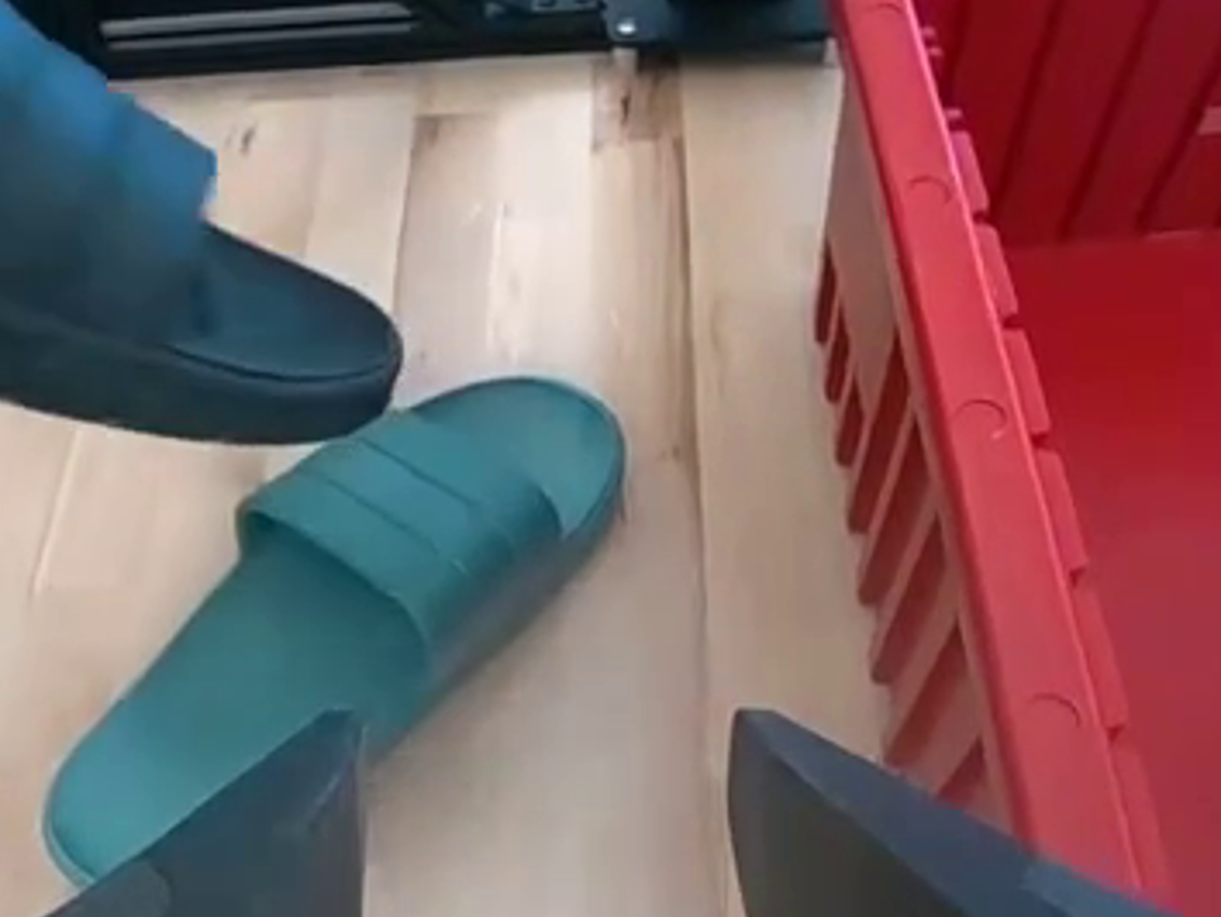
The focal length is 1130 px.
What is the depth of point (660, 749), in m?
0.40
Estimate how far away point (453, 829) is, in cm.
39.9
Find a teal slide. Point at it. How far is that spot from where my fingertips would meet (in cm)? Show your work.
Where the fingertips would meet: pixel (568, 747), depth ~ 10.9 cm
Teal slide: pixel (367, 601), depth ~ 39.9 cm
Ahead = object depth - fingertip depth = 39.9 - 10.9 = 29.0 cm
Right of the fingertips ~ -4.3 cm
Down from the fingertips ~ -0.3 cm
Straight-line distance = sqrt(ahead**2 + right**2 + down**2) = sqrt(29.0**2 + (-4.3)**2 + (-0.3)**2) = 29.3 cm
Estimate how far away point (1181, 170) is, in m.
0.44
